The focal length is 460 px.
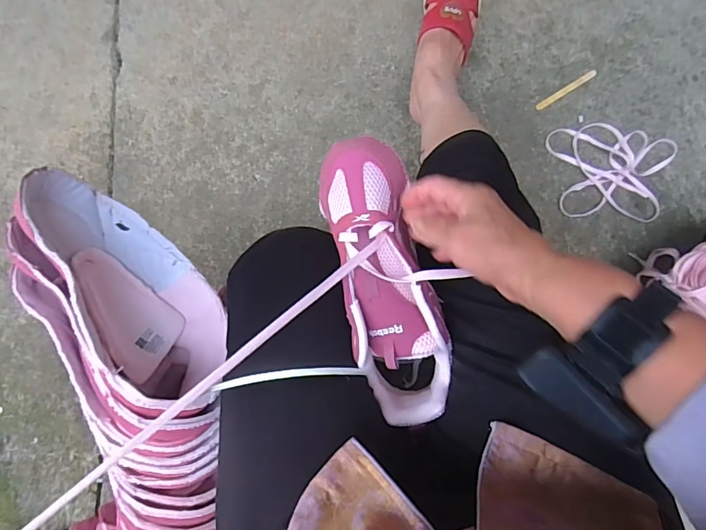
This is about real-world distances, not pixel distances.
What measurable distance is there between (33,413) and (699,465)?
95.2 centimetres

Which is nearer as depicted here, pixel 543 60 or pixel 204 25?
pixel 543 60

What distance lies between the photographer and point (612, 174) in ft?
2.394

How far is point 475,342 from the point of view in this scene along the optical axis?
15.08 inches

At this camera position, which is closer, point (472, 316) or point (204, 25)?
point (472, 316)

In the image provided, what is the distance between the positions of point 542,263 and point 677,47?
712mm

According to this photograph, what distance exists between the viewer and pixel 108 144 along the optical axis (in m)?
0.853

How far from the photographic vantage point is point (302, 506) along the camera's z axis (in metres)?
0.322

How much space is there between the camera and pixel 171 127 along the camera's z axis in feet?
2.743

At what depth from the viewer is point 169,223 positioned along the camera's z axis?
813 millimetres

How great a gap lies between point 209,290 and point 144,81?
57.4cm

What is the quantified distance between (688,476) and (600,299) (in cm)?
10.6

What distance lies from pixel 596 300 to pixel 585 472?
0.430 ft

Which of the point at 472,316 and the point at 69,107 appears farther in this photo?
the point at 69,107

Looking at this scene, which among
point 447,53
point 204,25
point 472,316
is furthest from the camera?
point 204,25

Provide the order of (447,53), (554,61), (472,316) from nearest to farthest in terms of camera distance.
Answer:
(472,316) < (447,53) < (554,61)

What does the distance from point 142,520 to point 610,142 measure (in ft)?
2.741

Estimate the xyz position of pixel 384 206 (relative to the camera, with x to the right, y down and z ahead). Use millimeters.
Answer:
(29, -52, 409)

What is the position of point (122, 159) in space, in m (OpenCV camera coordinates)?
(-0.425, -0.194, 0.842)

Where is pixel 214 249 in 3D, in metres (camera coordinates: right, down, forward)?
(-0.244, -0.027, 0.803)

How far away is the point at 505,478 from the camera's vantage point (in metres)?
0.315

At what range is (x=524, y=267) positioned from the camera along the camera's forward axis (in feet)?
0.980

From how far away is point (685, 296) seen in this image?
1.909 ft
